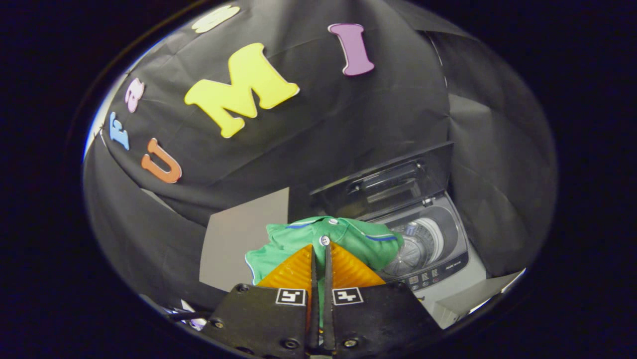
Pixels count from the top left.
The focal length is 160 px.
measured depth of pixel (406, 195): 0.399 m
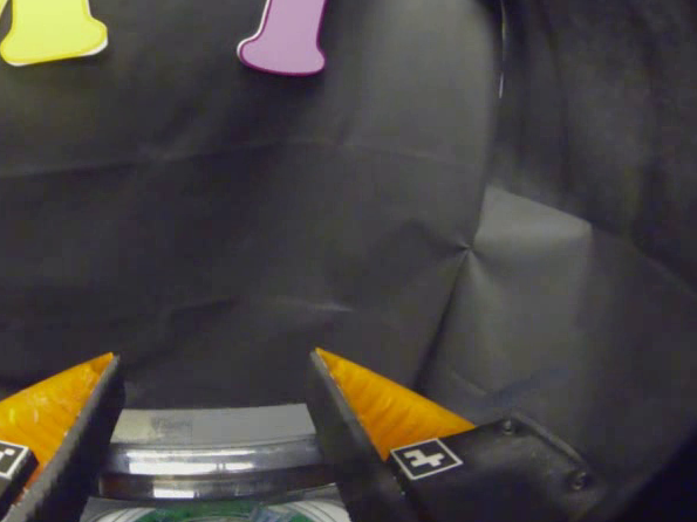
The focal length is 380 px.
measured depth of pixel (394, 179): 0.559 m
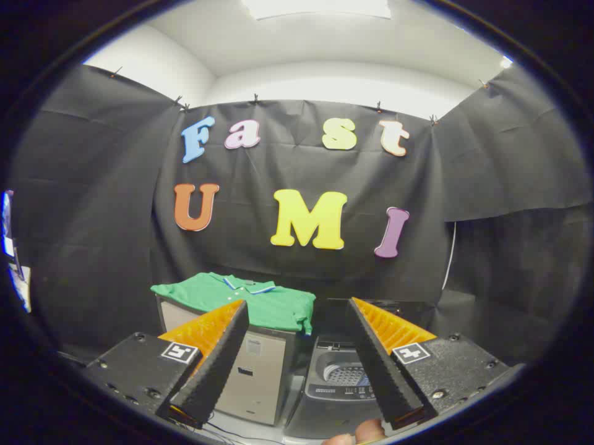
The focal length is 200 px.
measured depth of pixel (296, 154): 0.977 m
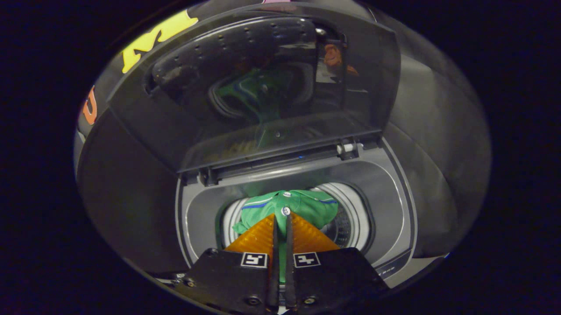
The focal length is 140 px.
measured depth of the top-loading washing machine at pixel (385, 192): 0.158 m
